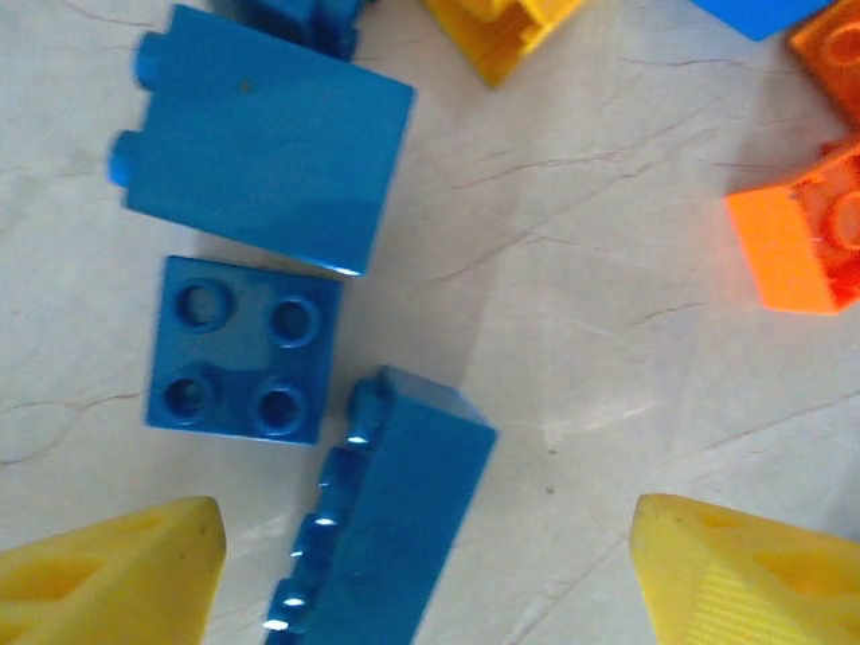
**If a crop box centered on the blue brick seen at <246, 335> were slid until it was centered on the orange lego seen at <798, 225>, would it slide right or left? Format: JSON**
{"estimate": "right"}

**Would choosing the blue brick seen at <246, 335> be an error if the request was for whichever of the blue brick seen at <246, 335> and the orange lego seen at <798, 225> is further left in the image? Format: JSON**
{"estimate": "no"}

